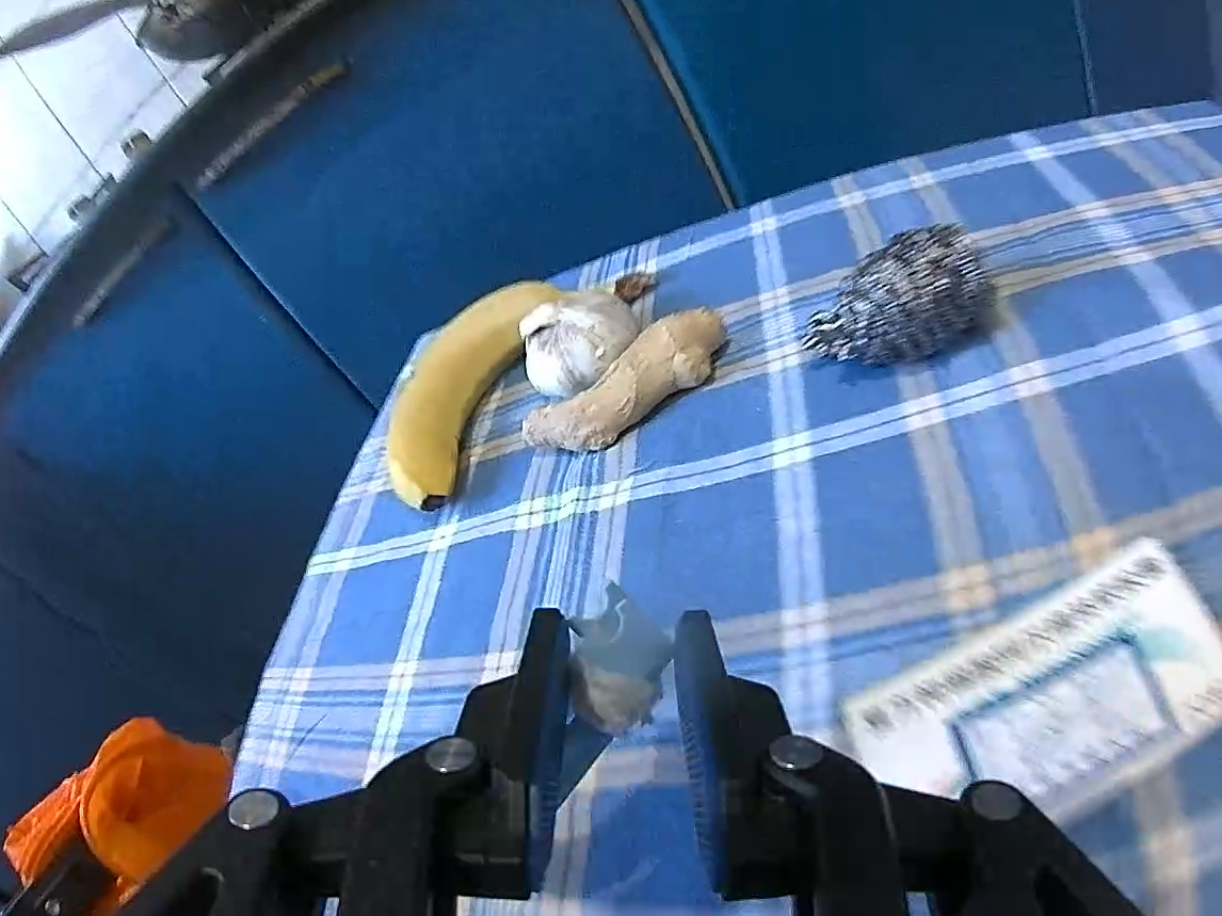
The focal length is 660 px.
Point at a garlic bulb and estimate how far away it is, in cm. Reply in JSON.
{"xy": [575, 335], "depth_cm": 27.5}
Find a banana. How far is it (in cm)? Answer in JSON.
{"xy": [475, 344], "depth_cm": 32.7}
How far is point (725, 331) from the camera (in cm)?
26.7
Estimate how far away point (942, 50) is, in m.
0.464
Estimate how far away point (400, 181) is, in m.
0.463
